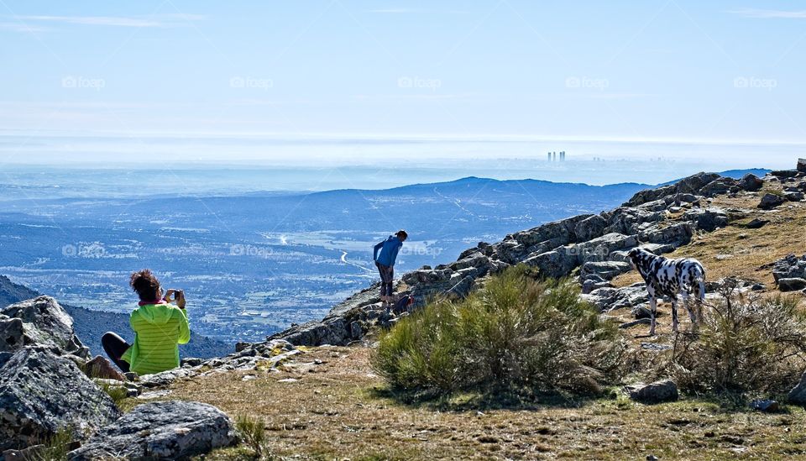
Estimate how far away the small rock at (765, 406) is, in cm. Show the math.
Endpoints: (750, 403), (779, 407)
Actual span ≈ 40.0 cm
Span in the image = √((779 − 750)² + (407 − 403)²) = 29 px
Focal length ≈ 850 px
Depth = focal length × actual span / span in the image = 850 × 40.0 / 29 = 1172.4 cm
